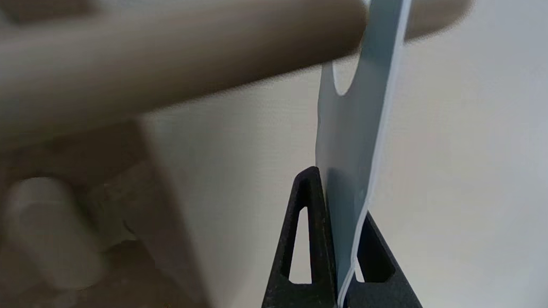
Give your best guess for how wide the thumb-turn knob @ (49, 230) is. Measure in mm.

The estimated width of the thumb-turn knob @ (49, 230) is 23 mm.

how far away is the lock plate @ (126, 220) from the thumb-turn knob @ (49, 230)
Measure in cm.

The vector from the thumb-turn knob @ (49, 230) to the lock plate @ (126, 220) has a length of 2.4 cm.

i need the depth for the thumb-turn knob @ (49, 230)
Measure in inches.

The range from the camera to the thumb-turn knob @ (49, 230) is 4.6 in.

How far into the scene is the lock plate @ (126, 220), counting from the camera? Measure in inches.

The distance between the lens and the lock plate @ (126, 220) is 5.1 in.

